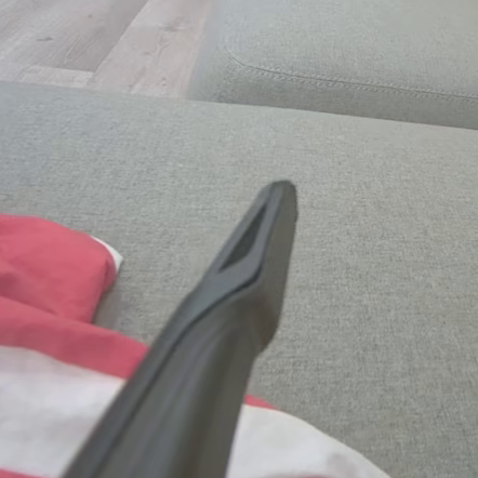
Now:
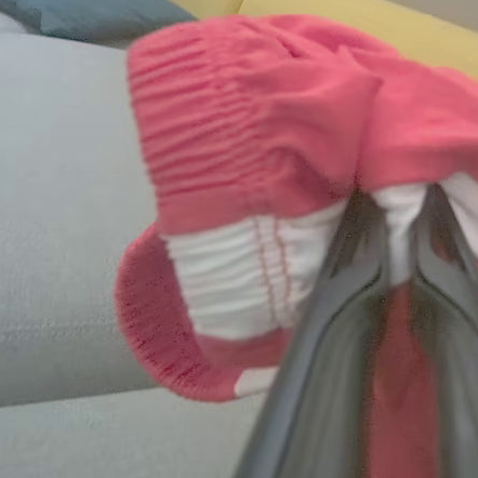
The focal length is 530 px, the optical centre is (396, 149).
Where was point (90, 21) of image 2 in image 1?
out of view
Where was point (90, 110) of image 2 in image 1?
out of view
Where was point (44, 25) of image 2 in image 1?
out of view
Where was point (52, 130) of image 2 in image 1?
out of view
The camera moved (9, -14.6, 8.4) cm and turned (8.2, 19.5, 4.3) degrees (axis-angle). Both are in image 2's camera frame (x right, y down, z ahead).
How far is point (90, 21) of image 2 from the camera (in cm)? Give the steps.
Match in image 1: out of view, so can't triangulate
Estimated depth ≈ 138.9 cm
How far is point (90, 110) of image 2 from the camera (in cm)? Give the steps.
Match in image 1: out of view, so can't triangulate
Estimated depth ≈ 90.6 cm
